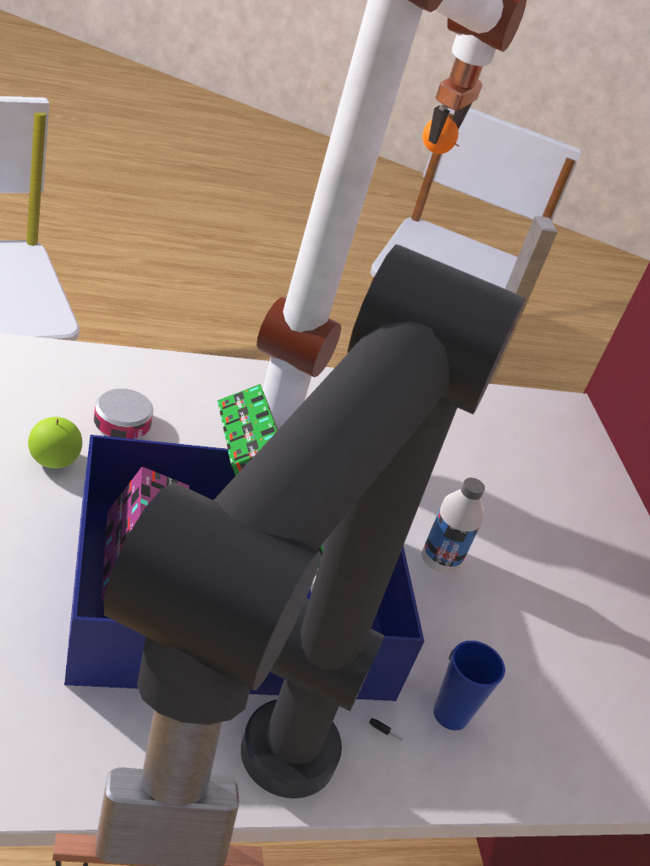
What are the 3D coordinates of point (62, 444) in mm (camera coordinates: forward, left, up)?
(1396, 356, -15)

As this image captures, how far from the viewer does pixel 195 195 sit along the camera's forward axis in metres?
4.01

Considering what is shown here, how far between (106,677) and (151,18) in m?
4.16

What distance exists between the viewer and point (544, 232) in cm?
256.7

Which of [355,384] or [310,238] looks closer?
[355,384]

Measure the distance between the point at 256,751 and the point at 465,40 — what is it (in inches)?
43.11

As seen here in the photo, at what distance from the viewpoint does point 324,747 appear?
1.16 m

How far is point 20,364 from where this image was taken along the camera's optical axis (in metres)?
1.59

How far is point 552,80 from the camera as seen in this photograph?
424.7 cm

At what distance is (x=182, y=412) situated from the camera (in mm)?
1592

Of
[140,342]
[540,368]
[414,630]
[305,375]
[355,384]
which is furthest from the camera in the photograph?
[540,368]

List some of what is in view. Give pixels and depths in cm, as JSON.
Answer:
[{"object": "can", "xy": [123, 413], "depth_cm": 150.4}, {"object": "bottle", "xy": [454, 528], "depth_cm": 140.6}]

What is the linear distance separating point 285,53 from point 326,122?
34.3 centimetres

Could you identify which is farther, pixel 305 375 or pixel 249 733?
pixel 305 375

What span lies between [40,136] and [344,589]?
6.285 ft

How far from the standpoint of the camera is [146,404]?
5.025 feet

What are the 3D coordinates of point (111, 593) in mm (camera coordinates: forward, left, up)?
(551, 114, -86)

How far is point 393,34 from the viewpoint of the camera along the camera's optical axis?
119.9cm
